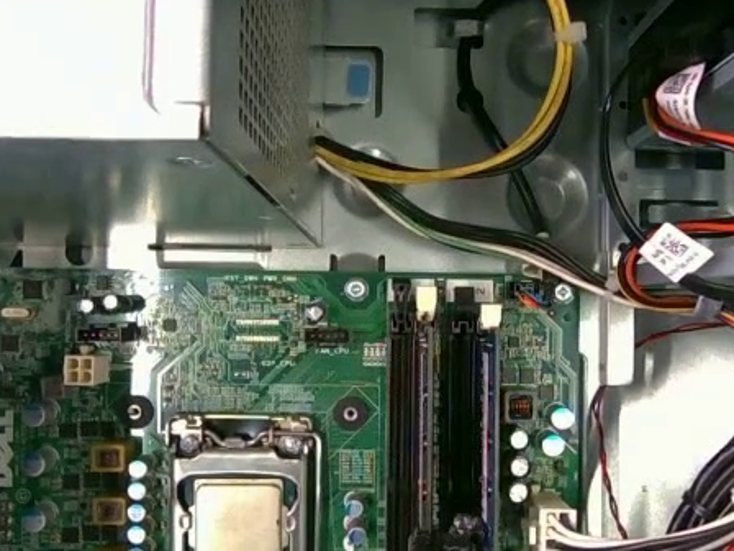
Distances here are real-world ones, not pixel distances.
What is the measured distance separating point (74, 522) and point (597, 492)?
0.616 feet

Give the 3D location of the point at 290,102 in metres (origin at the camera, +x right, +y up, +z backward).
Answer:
(-0.019, 0.044, -0.167)

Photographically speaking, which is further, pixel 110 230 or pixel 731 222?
pixel 110 230

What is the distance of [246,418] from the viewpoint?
227 mm

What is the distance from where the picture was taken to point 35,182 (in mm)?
122

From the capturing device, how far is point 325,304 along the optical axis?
0.230 meters

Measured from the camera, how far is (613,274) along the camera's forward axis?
0.211 m

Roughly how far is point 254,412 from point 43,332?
0.079 m

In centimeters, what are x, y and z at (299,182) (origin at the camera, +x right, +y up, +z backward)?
(-1.8, 2.5, -18.1)

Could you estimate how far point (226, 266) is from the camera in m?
0.235

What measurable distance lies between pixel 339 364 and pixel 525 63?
0.432 ft

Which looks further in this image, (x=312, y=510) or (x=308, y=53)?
(x=312, y=510)

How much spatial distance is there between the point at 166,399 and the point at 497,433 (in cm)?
11.5

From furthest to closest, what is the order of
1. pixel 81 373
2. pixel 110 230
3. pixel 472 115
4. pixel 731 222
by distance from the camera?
pixel 472 115 → pixel 81 373 → pixel 110 230 → pixel 731 222

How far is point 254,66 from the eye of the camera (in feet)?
0.402

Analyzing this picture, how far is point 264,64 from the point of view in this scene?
13.2 cm

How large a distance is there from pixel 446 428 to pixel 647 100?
123 mm

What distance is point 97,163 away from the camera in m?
0.105

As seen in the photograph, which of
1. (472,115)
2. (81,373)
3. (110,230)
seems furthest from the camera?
(472,115)

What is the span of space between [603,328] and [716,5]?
0.364ft

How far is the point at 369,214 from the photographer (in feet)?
0.791

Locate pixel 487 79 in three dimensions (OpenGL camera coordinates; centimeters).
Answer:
(4.5, 7.3, -24.4)
